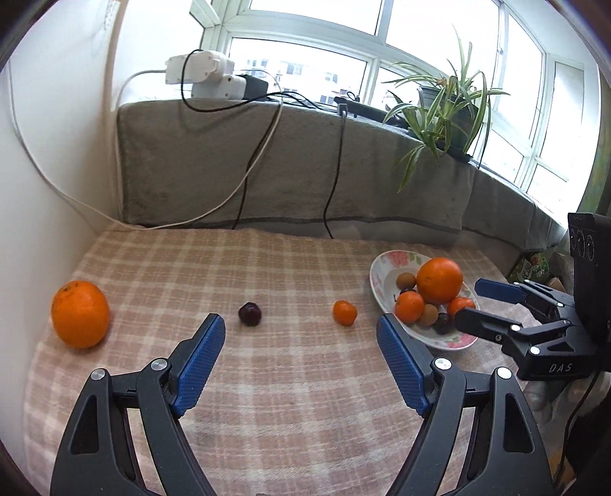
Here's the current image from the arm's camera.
depth of the grey towel-covered ledge near <183, 159> (cm): 29.4
the tiny tangerine near <344, 312> observed depth (cm): 24.5
line length the tiny tangerine near <344, 312> to the grey towel-covered ledge near <183, 159> (cm): 30.3
